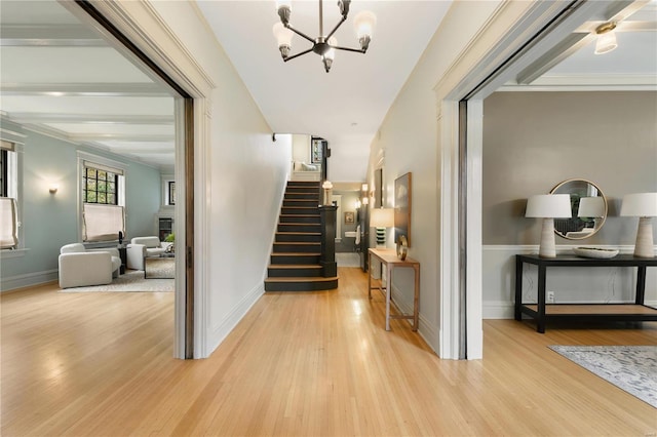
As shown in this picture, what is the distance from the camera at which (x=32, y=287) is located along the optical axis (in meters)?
4.96

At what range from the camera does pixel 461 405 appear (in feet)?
5.80

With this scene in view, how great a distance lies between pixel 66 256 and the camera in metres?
4.82

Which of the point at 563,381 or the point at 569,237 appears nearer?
the point at 563,381

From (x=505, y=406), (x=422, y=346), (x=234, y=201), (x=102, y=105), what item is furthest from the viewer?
(x=102, y=105)

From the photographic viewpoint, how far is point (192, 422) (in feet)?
5.34

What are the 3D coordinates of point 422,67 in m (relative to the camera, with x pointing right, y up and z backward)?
(1.00, 1.61, -2.85)

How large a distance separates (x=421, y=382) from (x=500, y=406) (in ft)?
1.65

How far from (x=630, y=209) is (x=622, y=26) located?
1.90 metres

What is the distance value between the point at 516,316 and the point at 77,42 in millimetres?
5555

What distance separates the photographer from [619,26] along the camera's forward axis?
241 centimetres

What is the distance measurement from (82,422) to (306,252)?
4.09 metres

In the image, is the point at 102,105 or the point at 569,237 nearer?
the point at 569,237

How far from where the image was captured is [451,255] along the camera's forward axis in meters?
2.37

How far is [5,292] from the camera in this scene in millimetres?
4570

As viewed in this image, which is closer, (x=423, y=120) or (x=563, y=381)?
(x=563, y=381)

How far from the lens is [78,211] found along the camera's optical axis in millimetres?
6133

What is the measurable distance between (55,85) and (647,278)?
318 inches

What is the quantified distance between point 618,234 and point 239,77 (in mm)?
5152

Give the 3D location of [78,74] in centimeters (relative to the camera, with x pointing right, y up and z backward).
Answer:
(-312, 180, -335)

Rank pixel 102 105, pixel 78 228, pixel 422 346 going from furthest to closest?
1. pixel 78 228
2. pixel 102 105
3. pixel 422 346

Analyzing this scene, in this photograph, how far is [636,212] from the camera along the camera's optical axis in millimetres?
2984

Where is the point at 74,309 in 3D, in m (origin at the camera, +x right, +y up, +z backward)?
(-3.56, -1.27, -3.77)
